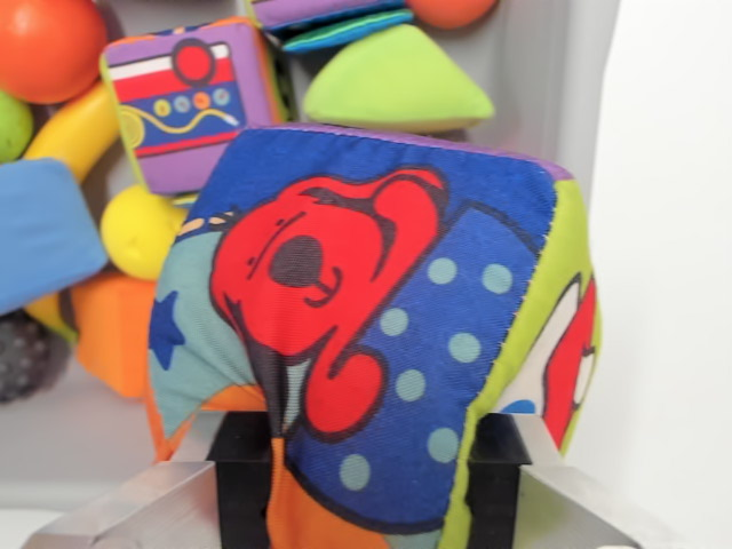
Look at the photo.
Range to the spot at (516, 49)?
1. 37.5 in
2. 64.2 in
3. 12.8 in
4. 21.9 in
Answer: 3.
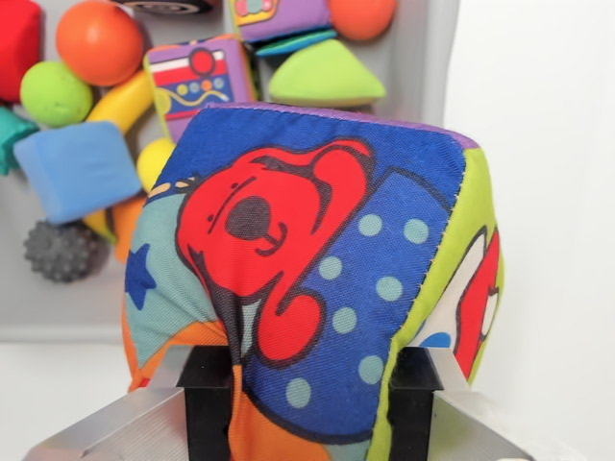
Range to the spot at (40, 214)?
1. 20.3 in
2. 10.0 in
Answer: 1.
